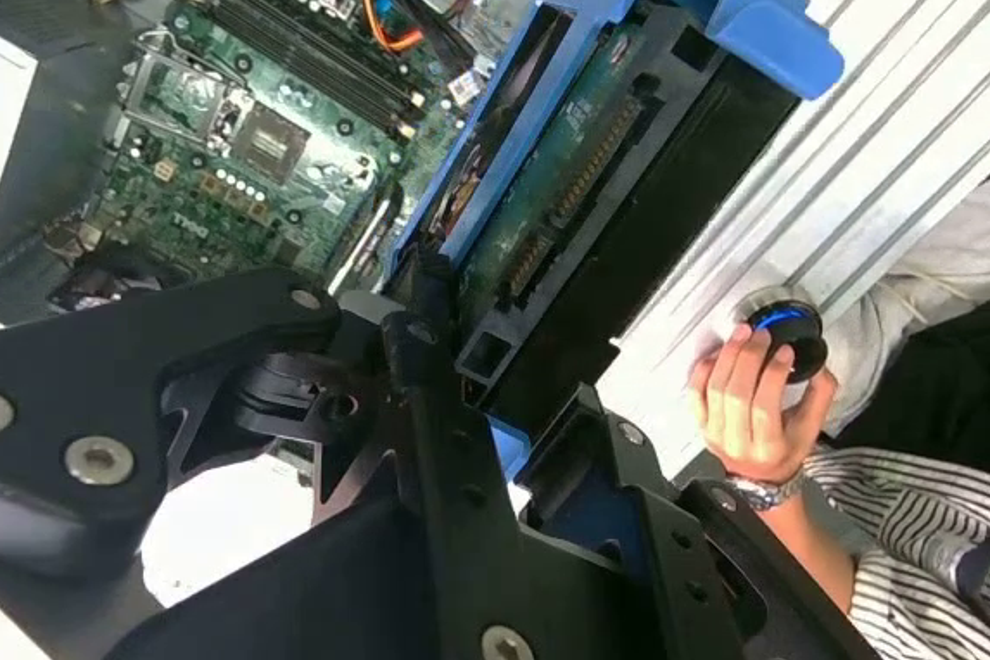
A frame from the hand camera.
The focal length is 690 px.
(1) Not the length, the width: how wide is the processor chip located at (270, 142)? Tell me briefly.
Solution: The true width of the processor chip located at (270, 142) is 0.042m.
